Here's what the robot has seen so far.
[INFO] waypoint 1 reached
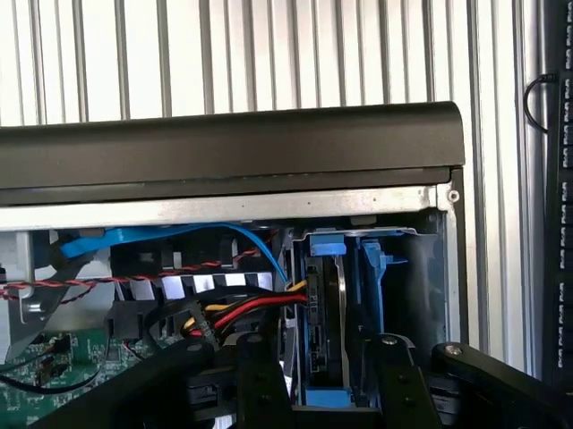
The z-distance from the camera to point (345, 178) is 15.1 centimeters.
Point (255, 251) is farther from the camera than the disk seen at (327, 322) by 4.9 centimeters.
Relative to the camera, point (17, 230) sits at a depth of 15.8 centimeters.
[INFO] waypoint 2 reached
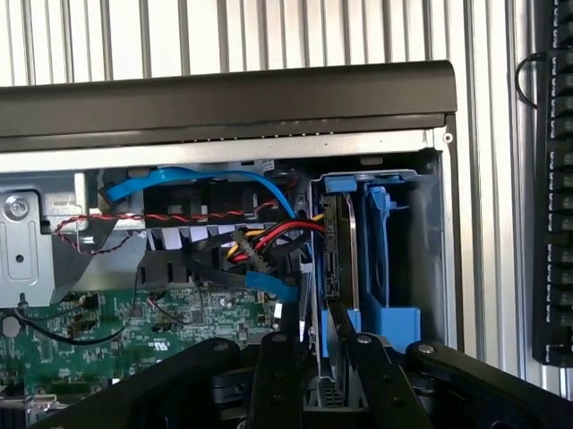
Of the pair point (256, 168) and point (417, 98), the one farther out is point (256, 168).
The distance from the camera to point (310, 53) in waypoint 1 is 32.5 centimeters.
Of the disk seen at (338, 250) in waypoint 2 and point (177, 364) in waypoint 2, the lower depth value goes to point (177, 364) in waypoint 2.
